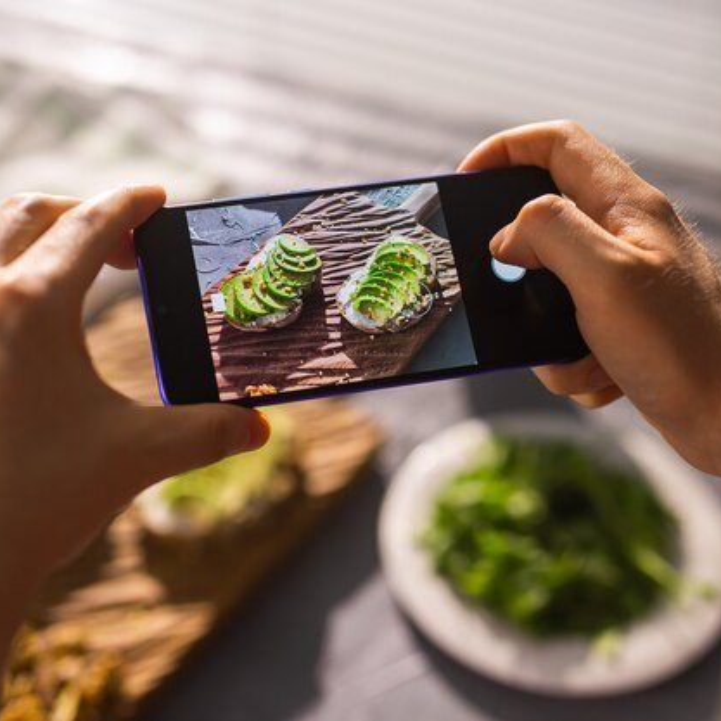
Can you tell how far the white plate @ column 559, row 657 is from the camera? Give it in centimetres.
About 78.4 centimetres
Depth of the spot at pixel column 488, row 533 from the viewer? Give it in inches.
About 32.0 inches
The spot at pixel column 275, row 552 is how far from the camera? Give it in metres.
About 0.825 metres
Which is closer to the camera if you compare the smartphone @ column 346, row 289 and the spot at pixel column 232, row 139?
The smartphone @ column 346, row 289
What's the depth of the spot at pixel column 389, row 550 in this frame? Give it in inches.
About 32.3 inches
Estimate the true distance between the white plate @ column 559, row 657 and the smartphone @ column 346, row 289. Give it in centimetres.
About 25.9 centimetres
